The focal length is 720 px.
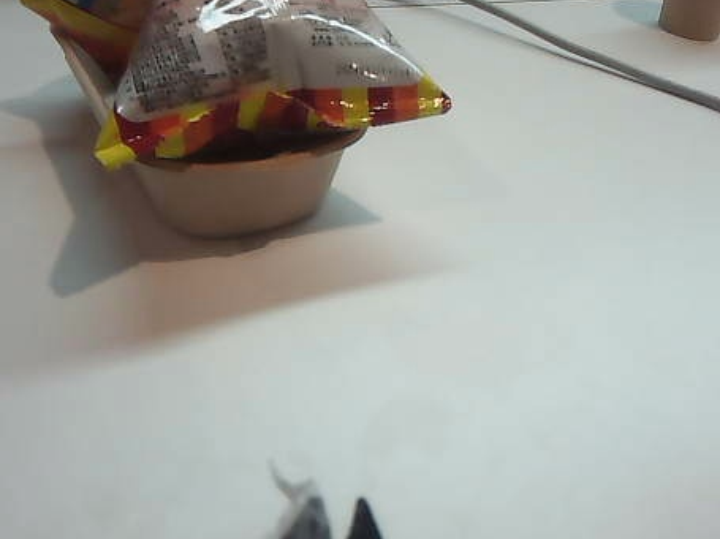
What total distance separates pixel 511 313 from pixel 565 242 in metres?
0.066

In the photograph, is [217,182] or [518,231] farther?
[518,231]

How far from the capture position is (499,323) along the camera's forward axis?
30.2cm

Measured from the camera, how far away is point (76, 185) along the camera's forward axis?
35.3cm

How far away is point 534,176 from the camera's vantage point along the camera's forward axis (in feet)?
1.306

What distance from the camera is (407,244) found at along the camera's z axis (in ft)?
1.114

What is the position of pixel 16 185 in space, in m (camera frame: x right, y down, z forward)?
(-0.160, -0.040, 0.347)

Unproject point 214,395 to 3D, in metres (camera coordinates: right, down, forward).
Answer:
(-0.051, 0.045, 0.262)

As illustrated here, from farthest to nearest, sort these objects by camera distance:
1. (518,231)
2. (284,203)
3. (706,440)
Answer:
(518,231) > (284,203) > (706,440)

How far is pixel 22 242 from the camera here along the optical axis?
31.7 cm

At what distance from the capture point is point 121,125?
0.848 feet

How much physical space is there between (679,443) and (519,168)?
0.189 m

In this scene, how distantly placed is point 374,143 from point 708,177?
0.200 metres

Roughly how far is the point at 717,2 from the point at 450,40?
0.235m

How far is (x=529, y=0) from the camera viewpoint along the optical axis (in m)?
0.636

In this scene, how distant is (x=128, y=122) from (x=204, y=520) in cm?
13.7

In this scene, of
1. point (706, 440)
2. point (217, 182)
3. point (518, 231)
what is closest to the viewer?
point (706, 440)

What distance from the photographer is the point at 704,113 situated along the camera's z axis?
0.485m

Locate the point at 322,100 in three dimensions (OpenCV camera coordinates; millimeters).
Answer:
(-15, -68, 287)

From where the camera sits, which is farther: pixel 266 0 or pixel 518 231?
pixel 518 231

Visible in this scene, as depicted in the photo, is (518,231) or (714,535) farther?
(518,231)

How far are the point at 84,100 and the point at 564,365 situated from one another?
11.92 inches

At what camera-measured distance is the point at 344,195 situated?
0.367 metres
